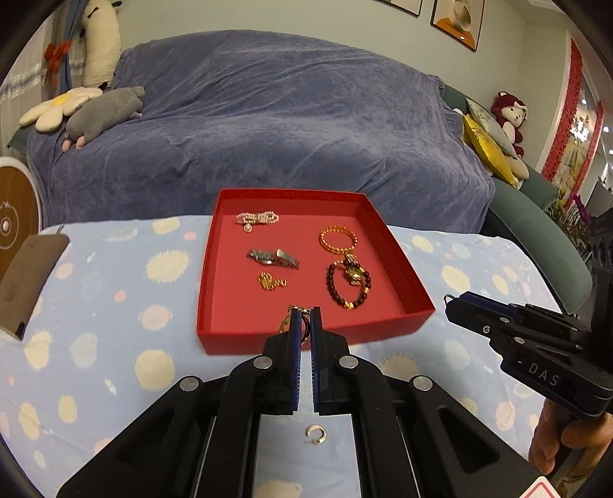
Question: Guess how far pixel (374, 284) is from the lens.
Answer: 31.4 cm

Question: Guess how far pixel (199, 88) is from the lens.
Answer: 83.1 cm

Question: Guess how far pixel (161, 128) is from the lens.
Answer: 67.9 cm

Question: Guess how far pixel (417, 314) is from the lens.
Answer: 22.3 cm

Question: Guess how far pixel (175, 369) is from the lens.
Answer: 18.8 cm

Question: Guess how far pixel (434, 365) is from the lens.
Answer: 23.5 cm

